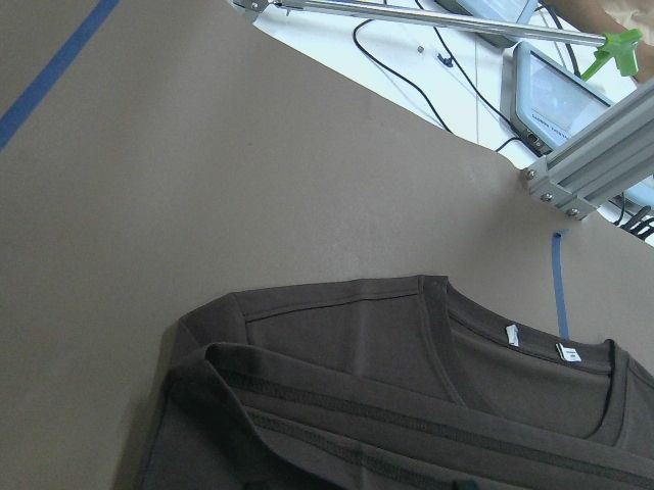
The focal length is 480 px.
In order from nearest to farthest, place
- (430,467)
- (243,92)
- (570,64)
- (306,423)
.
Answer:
(306,423) → (430,467) → (243,92) → (570,64)

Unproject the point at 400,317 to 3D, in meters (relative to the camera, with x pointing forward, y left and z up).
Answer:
(0.307, -0.047, -0.045)

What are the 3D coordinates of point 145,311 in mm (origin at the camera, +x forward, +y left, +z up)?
(239, 91, -32)

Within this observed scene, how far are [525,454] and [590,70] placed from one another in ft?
2.591

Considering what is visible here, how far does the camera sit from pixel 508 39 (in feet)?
2.554

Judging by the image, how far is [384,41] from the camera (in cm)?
64.9

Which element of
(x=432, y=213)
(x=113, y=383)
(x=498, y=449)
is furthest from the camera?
(x=432, y=213)

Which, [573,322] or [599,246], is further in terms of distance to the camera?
[599,246]

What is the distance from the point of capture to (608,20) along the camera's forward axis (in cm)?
100.2

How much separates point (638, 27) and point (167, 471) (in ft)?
4.053

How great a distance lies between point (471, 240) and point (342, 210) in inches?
4.53

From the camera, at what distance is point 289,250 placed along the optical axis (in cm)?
29.4

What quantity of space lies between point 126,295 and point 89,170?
0.075m

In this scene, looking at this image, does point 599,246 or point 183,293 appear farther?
point 599,246

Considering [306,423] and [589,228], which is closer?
[306,423]

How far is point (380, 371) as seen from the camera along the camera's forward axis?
0.924 feet

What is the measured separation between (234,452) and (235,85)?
0.795ft

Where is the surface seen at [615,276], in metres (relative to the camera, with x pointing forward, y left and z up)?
(0.447, -0.271, -0.027)

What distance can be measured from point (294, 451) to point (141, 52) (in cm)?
26.6

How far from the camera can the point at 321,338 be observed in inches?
10.81

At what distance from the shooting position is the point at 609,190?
0.413 meters

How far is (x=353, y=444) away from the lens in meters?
0.252

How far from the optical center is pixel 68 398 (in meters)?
0.207
